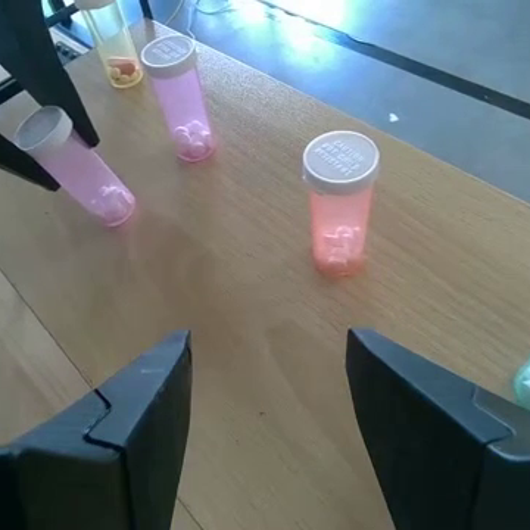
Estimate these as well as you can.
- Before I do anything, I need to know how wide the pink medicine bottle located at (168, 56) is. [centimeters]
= 2.1
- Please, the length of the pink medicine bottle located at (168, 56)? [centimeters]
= 6.4
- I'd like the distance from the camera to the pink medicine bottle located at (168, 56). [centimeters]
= 22.2
